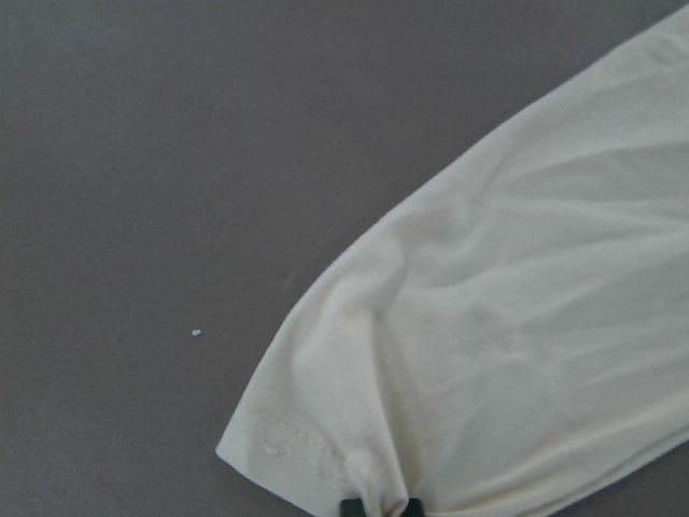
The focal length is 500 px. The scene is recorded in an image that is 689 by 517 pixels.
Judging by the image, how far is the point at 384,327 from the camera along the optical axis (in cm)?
15.9

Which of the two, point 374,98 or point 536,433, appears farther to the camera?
point 374,98

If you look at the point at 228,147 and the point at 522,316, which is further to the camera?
the point at 228,147

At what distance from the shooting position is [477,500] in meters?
0.15

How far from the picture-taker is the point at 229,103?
0.18 meters

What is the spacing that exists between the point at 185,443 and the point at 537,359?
115mm

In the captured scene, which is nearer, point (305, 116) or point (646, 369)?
point (646, 369)

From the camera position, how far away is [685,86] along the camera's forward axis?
0.17 meters

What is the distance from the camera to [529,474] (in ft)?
0.49

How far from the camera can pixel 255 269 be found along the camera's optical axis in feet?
0.56

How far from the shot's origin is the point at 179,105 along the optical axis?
0.593 feet

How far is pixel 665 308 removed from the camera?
153 mm

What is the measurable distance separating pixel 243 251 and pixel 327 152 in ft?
0.15

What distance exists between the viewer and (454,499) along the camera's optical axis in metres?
0.15

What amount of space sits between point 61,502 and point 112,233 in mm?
90

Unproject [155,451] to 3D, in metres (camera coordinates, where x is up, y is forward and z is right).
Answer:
(-0.062, 0.163, -0.062)

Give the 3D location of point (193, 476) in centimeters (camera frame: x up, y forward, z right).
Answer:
(-6.9, 16.1, -4.9)

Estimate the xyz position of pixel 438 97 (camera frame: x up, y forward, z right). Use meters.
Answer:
(0.057, 0.174, 0.033)

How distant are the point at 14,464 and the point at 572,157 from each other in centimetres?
21.0

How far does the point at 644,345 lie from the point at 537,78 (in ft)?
0.31

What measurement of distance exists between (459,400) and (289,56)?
5.19 inches
